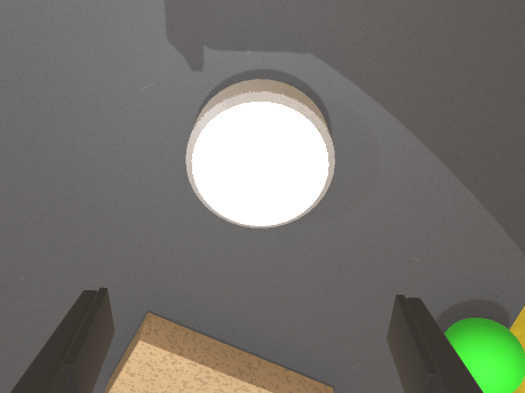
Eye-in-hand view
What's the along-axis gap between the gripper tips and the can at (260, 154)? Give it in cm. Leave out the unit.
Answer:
14.4
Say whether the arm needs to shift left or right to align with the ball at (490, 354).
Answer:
right
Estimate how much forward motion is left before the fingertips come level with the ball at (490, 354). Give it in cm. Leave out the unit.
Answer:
13.3
